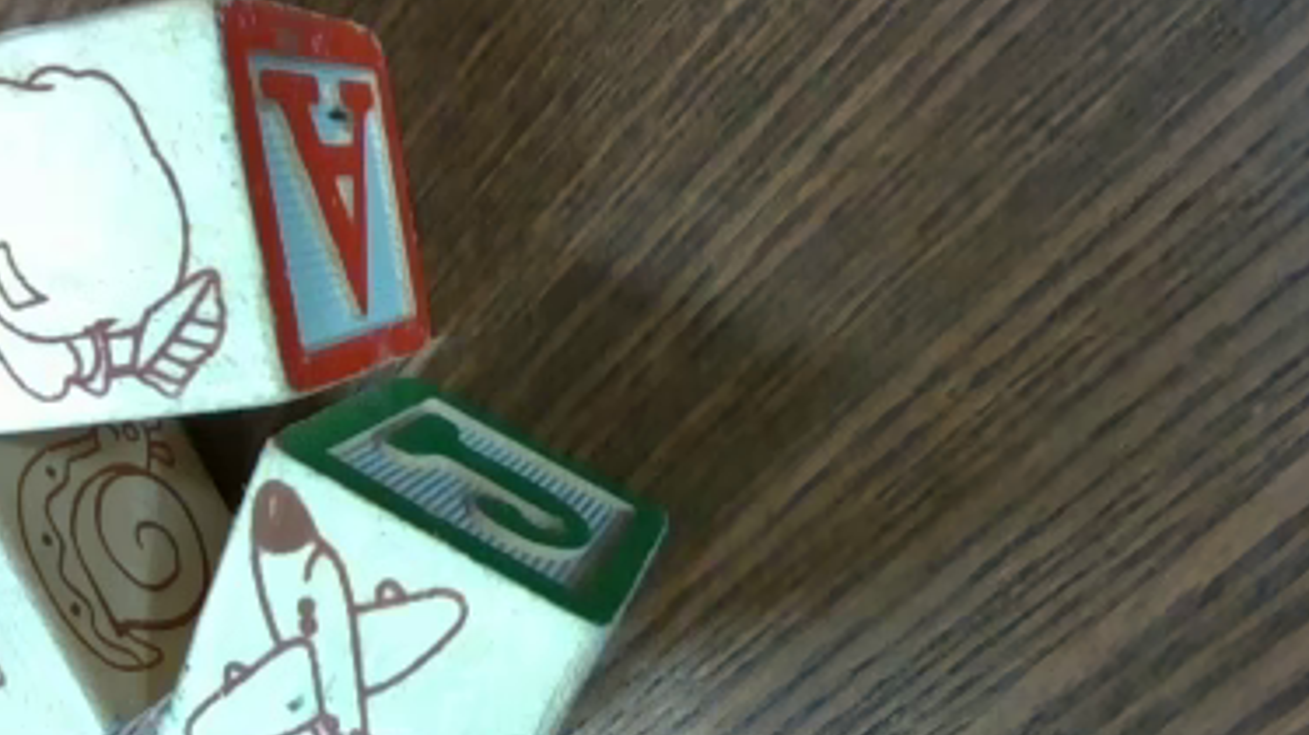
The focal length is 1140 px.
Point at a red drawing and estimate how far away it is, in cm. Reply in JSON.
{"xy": [96, 316], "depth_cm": 8.5}
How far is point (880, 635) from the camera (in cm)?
10.9
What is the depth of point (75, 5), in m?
0.11
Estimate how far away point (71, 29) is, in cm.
8.0
